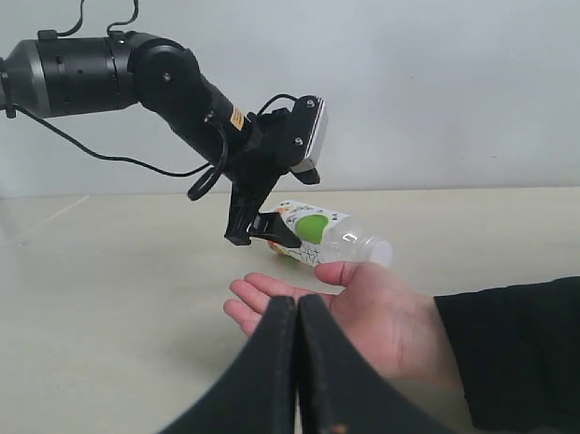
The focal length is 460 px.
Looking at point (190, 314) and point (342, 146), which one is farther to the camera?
point (342, 146)

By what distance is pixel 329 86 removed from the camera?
26.27 inches

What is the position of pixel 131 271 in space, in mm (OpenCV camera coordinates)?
(-227, 77, 665)

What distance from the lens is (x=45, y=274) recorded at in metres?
0.720

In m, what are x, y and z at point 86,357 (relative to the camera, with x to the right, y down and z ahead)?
(-0.223, 0.154, 0.514)

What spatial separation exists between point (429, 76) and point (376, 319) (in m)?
0.418

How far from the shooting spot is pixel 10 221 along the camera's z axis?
0.980 meters

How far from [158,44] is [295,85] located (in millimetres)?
372

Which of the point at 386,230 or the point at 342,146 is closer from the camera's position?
the point at 386,230

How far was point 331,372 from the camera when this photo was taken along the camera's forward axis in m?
0.081

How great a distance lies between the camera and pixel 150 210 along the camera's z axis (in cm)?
85.6

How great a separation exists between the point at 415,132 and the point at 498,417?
45.2 cm

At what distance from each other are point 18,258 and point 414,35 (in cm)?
72.8

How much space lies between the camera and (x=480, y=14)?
1.793ft

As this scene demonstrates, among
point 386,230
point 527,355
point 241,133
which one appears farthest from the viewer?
point 386,230

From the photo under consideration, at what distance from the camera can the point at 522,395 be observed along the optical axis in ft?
0.867

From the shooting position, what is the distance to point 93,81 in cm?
33.1

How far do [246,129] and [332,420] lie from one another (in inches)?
14.07

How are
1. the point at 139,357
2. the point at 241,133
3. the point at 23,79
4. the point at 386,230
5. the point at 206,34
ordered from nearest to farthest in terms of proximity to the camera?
the point at 23,79
the point at 241,133
the point at 139,357
the point at 386,230
the point at 206,34

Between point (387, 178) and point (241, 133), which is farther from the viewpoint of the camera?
point (387, 178)

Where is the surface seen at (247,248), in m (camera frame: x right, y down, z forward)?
(-0.059, 0.044, 0.644)

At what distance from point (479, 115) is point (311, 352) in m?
0.595

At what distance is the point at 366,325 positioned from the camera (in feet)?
0.983
